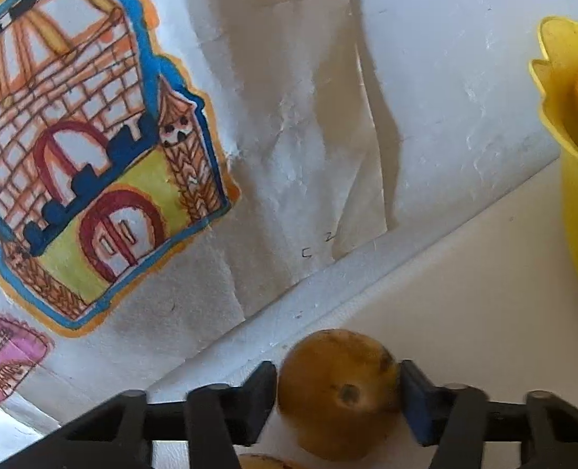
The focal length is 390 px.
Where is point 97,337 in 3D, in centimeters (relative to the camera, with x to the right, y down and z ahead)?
(-6.9, 3.4, 12.4)

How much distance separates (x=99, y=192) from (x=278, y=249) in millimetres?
70

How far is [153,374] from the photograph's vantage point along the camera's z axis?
0.147m

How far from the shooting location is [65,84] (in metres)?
0.085

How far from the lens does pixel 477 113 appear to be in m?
0.163

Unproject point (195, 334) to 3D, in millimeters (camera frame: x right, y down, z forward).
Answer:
(-37, 38, 148)

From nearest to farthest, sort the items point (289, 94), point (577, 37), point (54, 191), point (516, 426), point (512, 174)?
1. point (516, 426)
2. point (54, 191)
3. point (289, 94)
4. point (577, 37)
5. point (512, 174)

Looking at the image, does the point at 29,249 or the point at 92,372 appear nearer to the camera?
the point at 29,249

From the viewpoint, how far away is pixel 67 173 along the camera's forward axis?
0.096 m

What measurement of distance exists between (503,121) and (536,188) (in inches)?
2.16

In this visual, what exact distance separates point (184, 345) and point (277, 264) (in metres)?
0.049

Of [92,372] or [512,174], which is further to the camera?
[512,174]

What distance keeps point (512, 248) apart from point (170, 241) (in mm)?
162

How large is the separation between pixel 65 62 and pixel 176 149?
42 mm

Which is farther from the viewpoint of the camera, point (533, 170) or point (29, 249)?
point (533, 170)

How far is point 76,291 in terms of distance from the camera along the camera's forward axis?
4.41 inches

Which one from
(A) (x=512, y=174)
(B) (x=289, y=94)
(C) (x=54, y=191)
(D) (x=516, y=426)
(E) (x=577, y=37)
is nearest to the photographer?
(D) (x=516, y=426)

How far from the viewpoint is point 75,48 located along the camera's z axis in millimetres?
81

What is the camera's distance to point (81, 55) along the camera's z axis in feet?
0.272

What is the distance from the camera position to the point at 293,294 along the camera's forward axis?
0.167 meters

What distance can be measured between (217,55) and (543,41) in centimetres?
14.1

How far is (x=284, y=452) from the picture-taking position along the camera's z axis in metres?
0.142

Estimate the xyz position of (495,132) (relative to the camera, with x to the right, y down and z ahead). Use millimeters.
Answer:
(102, -54, 173)
